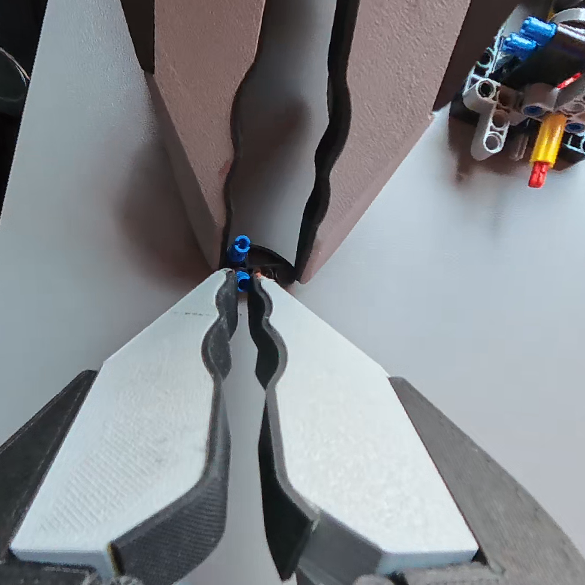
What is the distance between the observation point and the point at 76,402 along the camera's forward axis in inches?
3.29

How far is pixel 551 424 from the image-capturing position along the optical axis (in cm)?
18.8

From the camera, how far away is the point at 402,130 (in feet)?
0.428

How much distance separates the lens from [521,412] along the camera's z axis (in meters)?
0.186

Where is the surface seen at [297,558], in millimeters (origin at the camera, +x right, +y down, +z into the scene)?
(0, 41, 71)

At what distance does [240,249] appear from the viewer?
0.147 metres

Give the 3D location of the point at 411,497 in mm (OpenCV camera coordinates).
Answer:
(17, 31, 72)

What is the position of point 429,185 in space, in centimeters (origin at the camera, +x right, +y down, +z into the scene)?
(4.9, -3.8, 18.7)

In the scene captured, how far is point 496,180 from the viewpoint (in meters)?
0.193

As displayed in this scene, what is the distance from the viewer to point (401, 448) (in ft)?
0.263

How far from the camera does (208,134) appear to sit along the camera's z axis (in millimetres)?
126

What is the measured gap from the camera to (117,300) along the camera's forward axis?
0.158m
